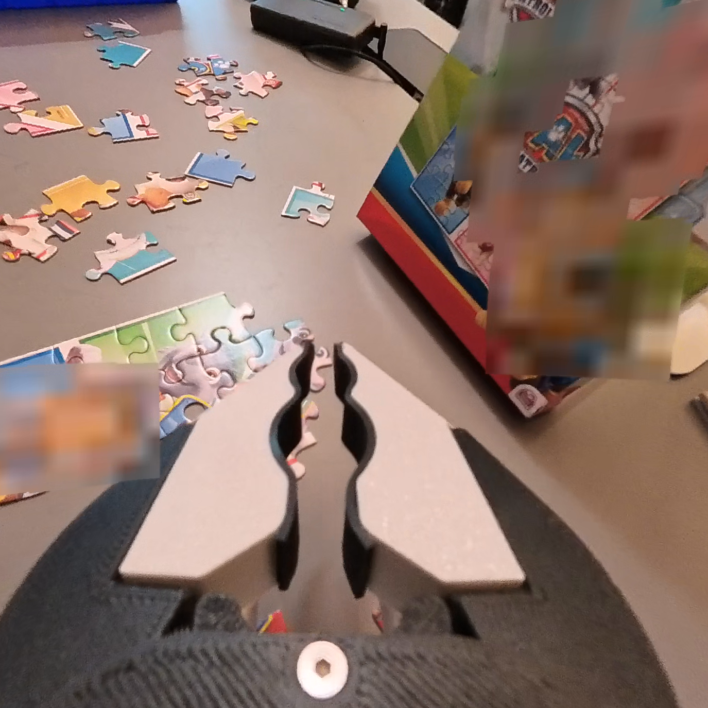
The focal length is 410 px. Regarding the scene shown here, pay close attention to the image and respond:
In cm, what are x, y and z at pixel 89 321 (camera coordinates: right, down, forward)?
(-15.2, -1.7, 22.9)

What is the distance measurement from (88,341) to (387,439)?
204 mm

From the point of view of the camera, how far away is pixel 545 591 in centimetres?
6.2

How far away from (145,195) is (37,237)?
0.076 meters

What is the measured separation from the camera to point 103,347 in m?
0.221

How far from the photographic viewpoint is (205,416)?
0.308 feet

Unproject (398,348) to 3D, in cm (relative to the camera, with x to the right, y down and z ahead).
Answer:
(2.7, -0.1, 26.3)

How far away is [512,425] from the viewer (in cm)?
24.6

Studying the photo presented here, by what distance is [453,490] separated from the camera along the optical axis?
0.078 metres

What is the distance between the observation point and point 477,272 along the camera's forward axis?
24.4 cm

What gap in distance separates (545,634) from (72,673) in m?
0.063

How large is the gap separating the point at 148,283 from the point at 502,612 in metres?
0.258

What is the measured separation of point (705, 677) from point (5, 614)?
0.268m

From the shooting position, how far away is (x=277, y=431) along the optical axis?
3.65 inches

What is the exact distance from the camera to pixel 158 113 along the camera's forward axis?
360 millimetres

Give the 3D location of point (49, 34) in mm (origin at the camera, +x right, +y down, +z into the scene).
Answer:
(-294, -303, 401)

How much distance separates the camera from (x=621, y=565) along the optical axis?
0.687 ft
